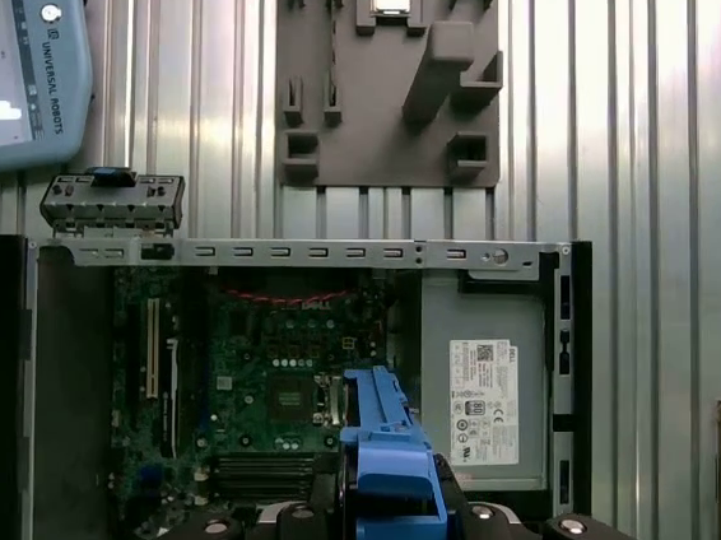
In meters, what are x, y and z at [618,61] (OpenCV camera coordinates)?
(0.249, -0.201, 0.487)

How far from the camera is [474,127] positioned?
469 mm

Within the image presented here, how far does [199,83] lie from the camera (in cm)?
46.6

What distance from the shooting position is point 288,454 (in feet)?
1.459

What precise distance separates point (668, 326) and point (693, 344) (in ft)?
0.099

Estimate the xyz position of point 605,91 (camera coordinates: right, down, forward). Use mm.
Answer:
(236, -172, 485)

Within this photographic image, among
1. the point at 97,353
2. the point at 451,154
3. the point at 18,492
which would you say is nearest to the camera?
the point at 18,492

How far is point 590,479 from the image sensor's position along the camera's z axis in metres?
0.300

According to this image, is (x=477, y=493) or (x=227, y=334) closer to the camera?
(x=477, y=493)

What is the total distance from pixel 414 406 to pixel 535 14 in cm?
39.2

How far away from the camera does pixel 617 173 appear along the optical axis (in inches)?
19.00

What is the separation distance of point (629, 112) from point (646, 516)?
385mm

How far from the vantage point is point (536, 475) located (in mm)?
311

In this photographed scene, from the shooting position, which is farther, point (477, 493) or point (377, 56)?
point (377, 56)

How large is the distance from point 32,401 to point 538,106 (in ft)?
1.549

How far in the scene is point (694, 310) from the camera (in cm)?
48.1

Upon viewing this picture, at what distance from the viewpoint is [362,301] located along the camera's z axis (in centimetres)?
45.2

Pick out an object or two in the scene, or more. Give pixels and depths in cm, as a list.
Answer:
- motherboard (283, 371): 44.7 cm
- grey power-supply box (480, 403): 31.2 cm
